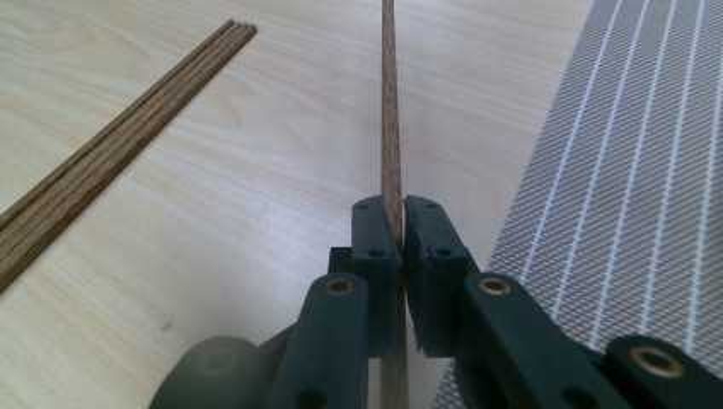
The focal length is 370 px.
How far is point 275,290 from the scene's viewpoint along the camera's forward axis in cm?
13.4

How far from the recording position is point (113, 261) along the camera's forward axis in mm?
146

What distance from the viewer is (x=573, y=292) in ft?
0.410

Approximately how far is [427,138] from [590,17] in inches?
4.84

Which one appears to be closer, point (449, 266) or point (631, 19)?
point (449, 266)

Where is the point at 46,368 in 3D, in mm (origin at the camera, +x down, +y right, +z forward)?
(56, -108, 127)

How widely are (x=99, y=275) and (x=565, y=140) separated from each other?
19.8cm

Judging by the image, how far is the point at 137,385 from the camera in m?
0.121

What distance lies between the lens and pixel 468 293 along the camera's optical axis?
71 mm

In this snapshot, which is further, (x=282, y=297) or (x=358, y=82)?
(x=358, y=82)

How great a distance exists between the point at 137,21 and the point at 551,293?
0.892 ft

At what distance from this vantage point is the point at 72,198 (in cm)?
15.7

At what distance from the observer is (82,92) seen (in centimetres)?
20.0

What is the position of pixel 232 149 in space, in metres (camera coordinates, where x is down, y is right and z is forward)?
(-0.026, -0.059, 0.170)

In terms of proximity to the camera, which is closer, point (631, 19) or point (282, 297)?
point (282, 297)

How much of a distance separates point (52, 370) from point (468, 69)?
0.212 m

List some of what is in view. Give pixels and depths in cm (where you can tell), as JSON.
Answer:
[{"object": "single dark wooden chopstick", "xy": [389, 103]}, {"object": "striped placemat", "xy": [633, 171], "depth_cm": 14.7}]

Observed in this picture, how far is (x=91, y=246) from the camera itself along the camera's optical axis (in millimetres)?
150
